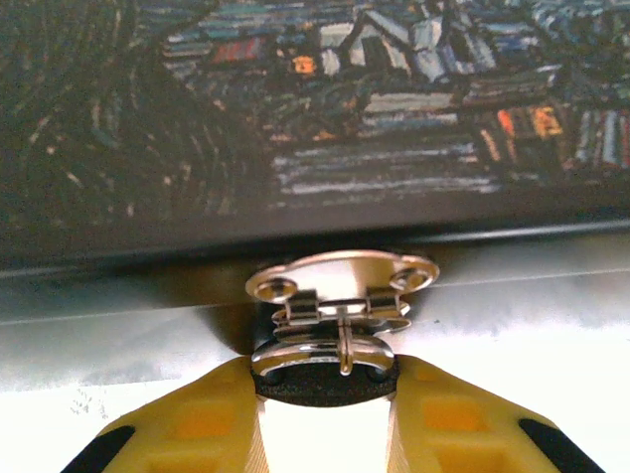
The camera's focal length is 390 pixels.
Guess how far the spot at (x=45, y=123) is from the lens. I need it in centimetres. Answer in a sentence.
The spot at (x=45, y=123) lies at roughly 6cm from the camera.
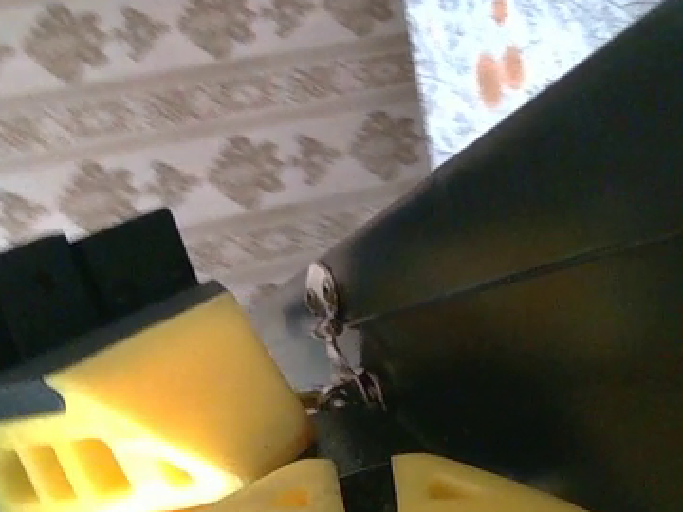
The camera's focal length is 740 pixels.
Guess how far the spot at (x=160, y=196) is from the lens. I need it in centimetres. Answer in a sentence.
The spot at (x=160, y=196) lies at roughly 68cm from the camera.
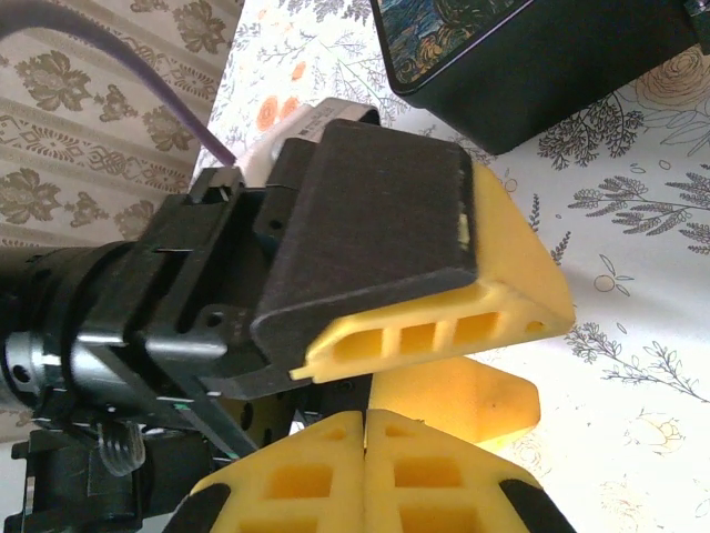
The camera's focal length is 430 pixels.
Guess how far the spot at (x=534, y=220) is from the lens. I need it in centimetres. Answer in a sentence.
The spot at (x=534, y=220) lies at roughly 23cm from the camera.
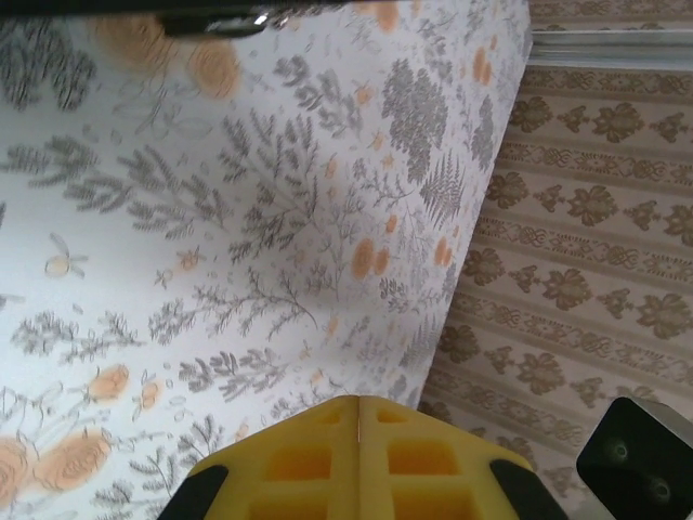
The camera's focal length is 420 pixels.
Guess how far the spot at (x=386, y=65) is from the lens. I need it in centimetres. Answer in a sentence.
The spot at (x=386, y=65) lies at roughly 34cm from the camera.
